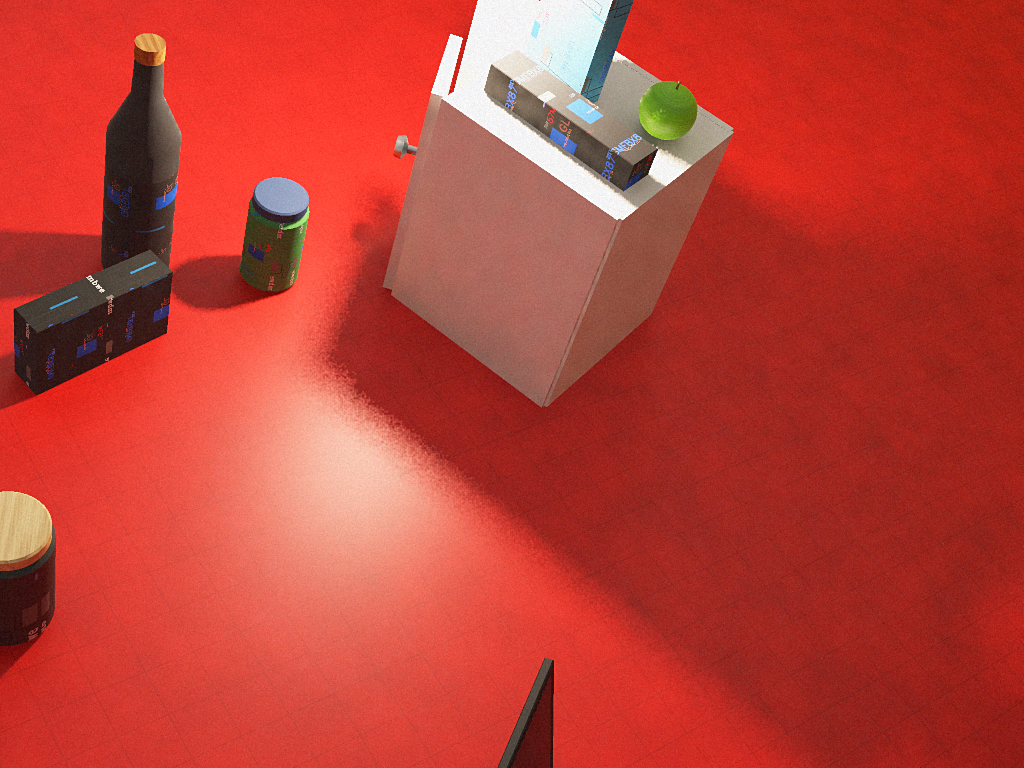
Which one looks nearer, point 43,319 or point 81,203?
point 43,319

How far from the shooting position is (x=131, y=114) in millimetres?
1442

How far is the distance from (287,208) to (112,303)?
22.1 centimetres

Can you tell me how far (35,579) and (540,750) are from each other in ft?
1.480

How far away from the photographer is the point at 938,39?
2385mm

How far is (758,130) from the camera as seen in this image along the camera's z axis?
208.4 cm

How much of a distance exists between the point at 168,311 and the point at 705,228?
29.20 inches

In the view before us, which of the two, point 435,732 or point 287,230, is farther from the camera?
point 287,230

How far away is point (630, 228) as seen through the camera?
145.4 centimetres

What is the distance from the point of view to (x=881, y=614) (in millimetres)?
1544

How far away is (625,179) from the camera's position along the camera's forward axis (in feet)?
4.696

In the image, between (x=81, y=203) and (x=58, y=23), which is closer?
(x=81, y=203)

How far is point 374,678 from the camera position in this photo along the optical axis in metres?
1.343

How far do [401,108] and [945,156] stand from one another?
2.760 ft

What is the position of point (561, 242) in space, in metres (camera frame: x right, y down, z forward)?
(0.051, -0.146, 1.471)

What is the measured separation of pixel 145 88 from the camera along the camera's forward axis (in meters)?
1.422

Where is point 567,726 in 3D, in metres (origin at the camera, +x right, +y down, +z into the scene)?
(0.053, 0.327, 1.360)
